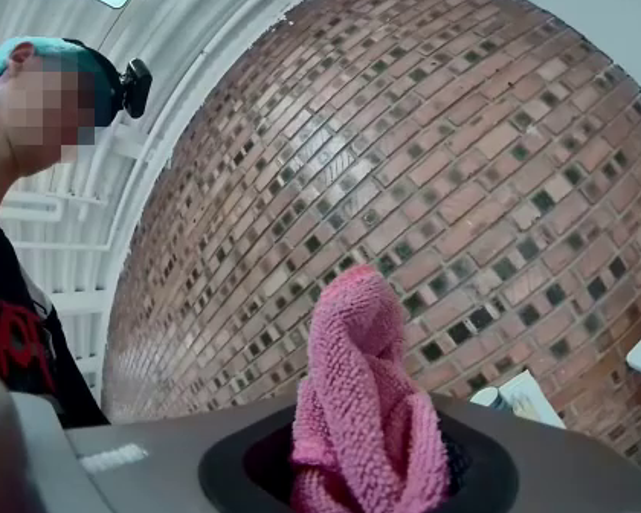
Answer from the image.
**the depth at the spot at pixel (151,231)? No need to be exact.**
approx. 131 cm

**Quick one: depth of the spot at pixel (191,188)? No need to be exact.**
approx. 107 cm

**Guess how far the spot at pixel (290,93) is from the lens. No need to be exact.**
approx. 79 cm

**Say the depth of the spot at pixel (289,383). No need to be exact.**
approx. 72 cm

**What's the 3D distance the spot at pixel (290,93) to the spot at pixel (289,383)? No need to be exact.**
approx. 103 cm

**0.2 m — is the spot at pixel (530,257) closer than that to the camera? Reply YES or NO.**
NO

